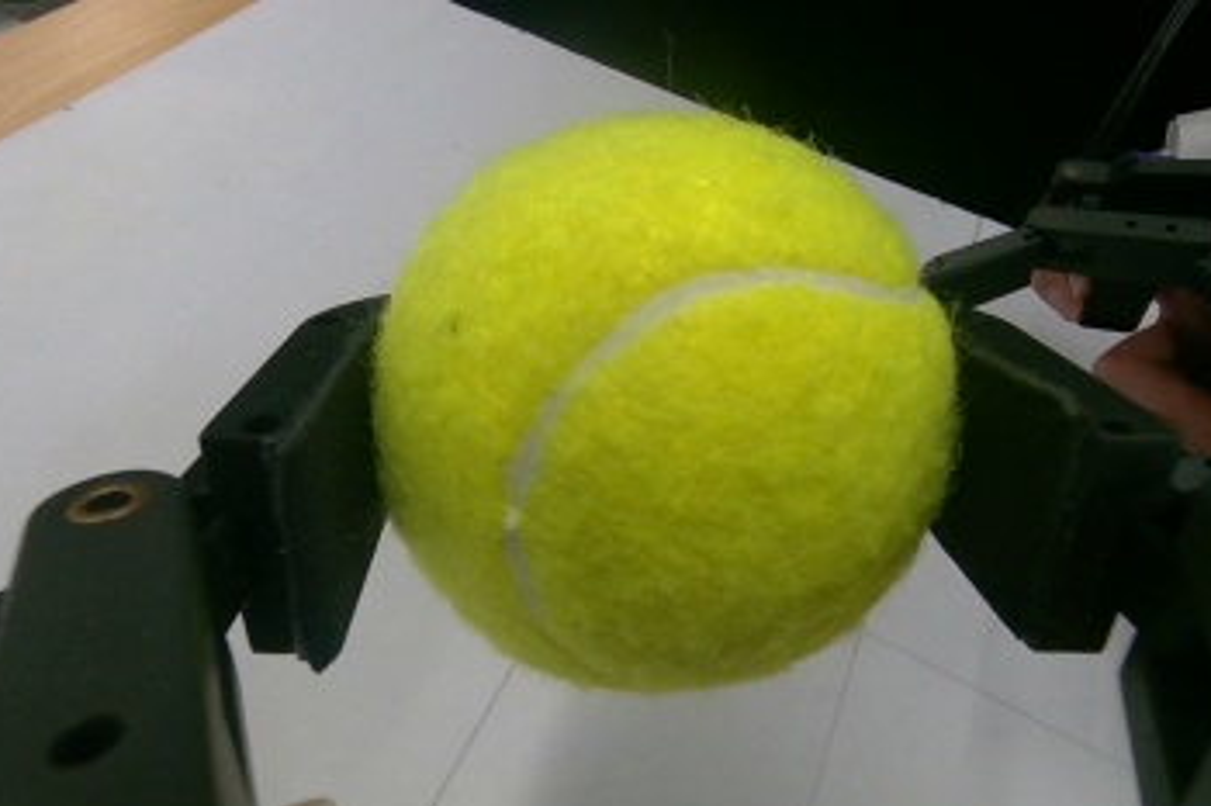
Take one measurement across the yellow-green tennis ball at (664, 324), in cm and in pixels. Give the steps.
Real size ≈ 5.2 cm
Opposite edges: (664, 115), (664, 690)
Apparent size = 690 - 115 = 575 px
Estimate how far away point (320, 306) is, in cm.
28.9
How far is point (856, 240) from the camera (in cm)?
6.2
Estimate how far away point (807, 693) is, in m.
0.23
